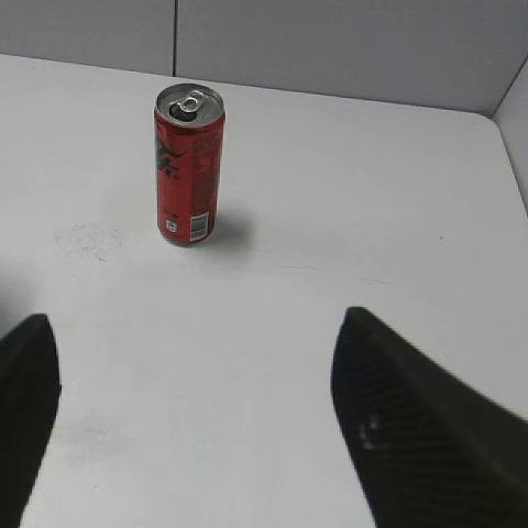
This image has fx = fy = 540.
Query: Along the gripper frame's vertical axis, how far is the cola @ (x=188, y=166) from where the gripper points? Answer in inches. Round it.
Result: down: 2 inches
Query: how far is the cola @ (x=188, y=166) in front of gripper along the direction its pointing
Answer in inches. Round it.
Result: 12 inches
